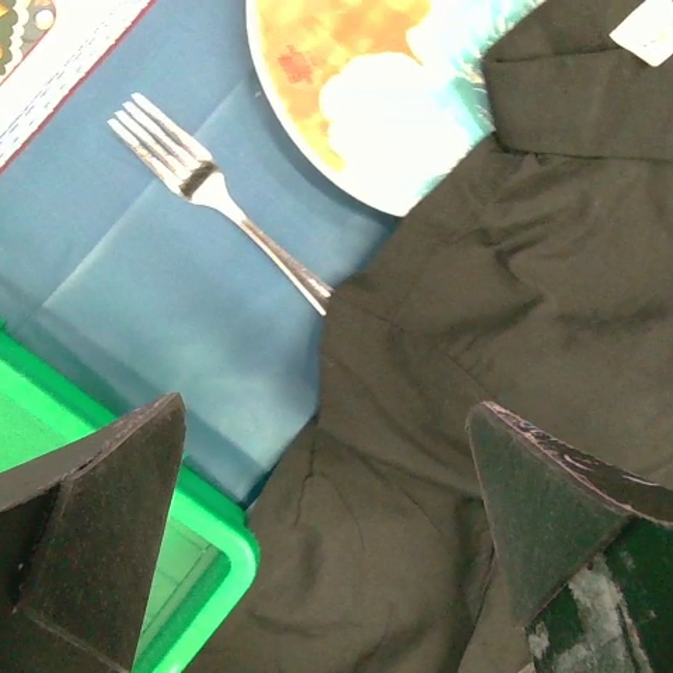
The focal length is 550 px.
Operator: What side-to-side motion aligns the claw with the clothing at (x=583, y=281)? Roughly is fine.
Robot: 13 centimetres right
Operator: How far forward along the gripper's axis does the clothing at (x=583, y=281) sit relative to the gripper's fingertips? Roughly is fine.
Robot: 12 centimetres
